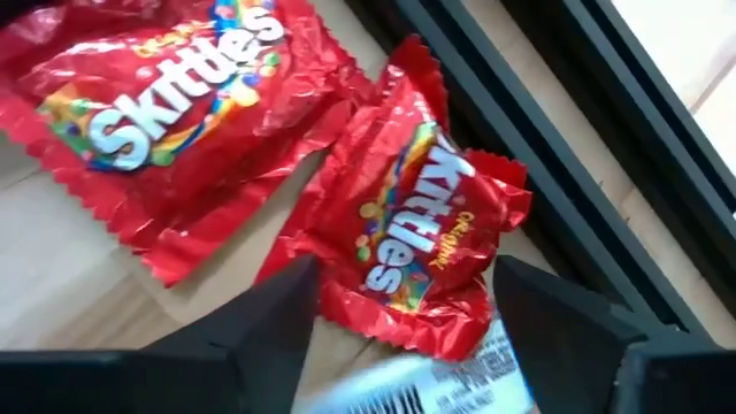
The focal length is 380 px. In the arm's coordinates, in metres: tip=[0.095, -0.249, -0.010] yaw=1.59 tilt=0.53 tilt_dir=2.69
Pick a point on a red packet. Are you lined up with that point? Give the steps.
Red packet: at (409, 230)
Spot straight below the gripper: (411, 271)
Gap right in the image: about -0.002 m
Gap up in the image: about 0.012 m
Image right, in the arm's axes = (cos(yaw), sin(yaw)) = (cos(1.59), sin(1.59)) = (-0.019, 1.000)
Image up, in the arm's axes = (-sin(yaw), cos(yaw)) = (-1.000, -0.019)
Move = gap right * image right + gap up * image up = -0.002 * (-0.019, 1.000) + 0.012 * (-1.000, -0.019) = (-0.012, -0.002) m
Target = tip + move = (0.095, -0.249) + (-0.012, -0.002) = (0.083, -0.251) m
Length of the move = sqrt((-0.012)^2 + (-0.002)^2) = 0.012 m
Lined up (within 0.02 m)? 0.012 < 0.02, so yes
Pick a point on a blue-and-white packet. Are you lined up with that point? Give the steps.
Blue-and-white packet: at (443, 374)
Spot straight below the gripper: (411, 271)
Gap right in the image: about 0.012 m
Gap up in the image: about -0.031 m
Image right, in the arm's axes = (cos(yaw), sin(yaw)) = (cos(1.59), sin(1.59)) = (-0.019, 1.000)
Image up, in the arm's axes = (-sin(yaw), cos(yaw)) = (-1.000, -0.019)
Move = gap right * image right + gap up * image up = 0.012 * (-0.019, 1.000) + (-0.031) * (-1.000, -0.019) = (0.031, 0.013) m
Target = tip + move = (0.095, -0.249) + (0.031, 0.013) = (0.126, -0.236) m
Length of the move = sqrt(0.031^2 + 0.013^2) = 0.034 m
Lined up (within 0.02 m)? 0.034 >= 0.02, so no
